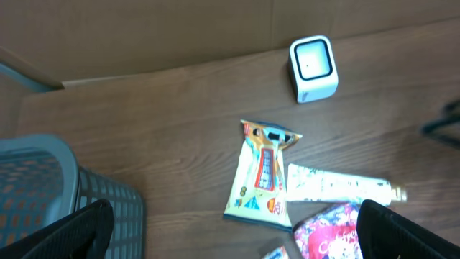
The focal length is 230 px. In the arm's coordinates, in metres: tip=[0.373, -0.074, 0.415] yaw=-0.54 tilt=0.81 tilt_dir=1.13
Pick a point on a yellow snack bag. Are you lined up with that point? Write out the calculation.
Yellow snack bag: pixel (256, 204)
Spot straight below the gripper: (250, 214)
Gap right in the picture ≈ 0.011 m
Gap up in the picture ≈ 0.019 m
Picture right, in the arm's axes = (cos(yaw), sin(yaw)) = (cos(-0.54), sin(-0.54)) = (0.858, -0.514)
Picture up, in the arm's axes = (-sin(yaw), cos(yaw)) = (0.514, 0.858)
Move = gap right * picture right + gap up * picture up = 0.011 * (0.858, -0.514) + 0.019 * (0.514, 0.858) = (0.019, 0.011) m
Goal = tip + move = (0.373, -0.074) + (0.019, 0.011) = (0.392, -0.063) m
Length of the move = sqrt(0.019^2 + 0.011^2) = 0.022 m
Lined up (within 0.02 m)? 0.022 >= 0.02, so no
